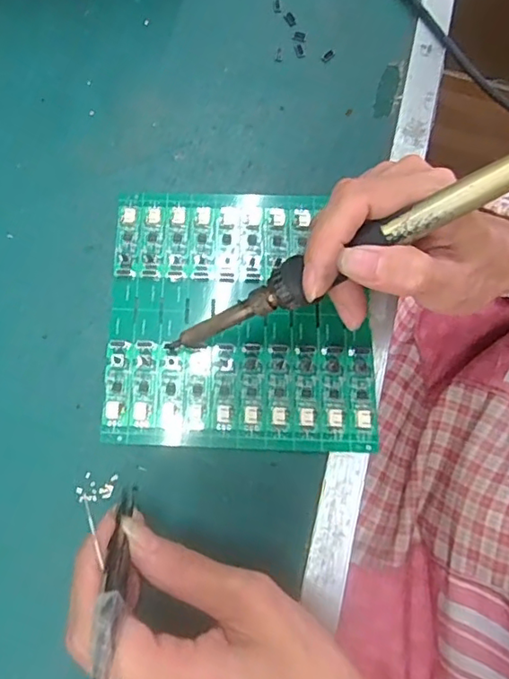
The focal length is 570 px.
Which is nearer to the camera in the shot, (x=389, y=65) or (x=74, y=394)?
(x=74, y=394)

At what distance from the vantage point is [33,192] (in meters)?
0.310

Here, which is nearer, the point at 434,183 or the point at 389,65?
the point at 434,183

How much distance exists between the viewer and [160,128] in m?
0.320

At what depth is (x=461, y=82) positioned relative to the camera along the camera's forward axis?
0.657 metres

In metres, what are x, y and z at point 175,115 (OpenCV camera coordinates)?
(-0.048, -0.137, 0.322)

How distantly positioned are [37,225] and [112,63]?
11.3 cm

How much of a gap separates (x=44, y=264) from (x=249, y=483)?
15.9cm

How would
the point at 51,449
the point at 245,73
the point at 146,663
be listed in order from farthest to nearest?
the point at 245,73, the point at 51,449, the point at 146,663

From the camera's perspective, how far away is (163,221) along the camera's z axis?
31.3 centimetres

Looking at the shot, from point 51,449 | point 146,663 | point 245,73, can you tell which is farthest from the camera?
point 245,73

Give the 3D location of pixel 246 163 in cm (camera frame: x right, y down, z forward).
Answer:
(-0.5, -10.5, 32.3)

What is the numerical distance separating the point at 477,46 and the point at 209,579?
3.746 feet

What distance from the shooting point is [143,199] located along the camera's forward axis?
1.030 ft

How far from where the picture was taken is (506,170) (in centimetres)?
21.9

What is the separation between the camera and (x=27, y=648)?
294 millimetres

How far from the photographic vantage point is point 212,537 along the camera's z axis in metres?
0.306

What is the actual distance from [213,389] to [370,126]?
18.1 cm

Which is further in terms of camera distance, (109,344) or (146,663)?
(109,344)

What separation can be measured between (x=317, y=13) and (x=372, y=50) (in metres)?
0.043

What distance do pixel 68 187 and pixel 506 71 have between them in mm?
1110

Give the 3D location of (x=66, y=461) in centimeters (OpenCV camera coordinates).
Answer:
(-9.6, 5.9, 29.9)

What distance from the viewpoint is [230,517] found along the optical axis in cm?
30.8
